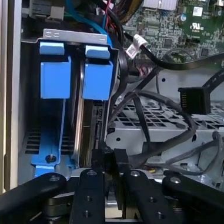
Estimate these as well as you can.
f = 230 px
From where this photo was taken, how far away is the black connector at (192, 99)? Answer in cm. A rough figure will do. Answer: 12
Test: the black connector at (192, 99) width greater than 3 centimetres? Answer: nope
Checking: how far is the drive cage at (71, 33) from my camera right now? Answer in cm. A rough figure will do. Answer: 16
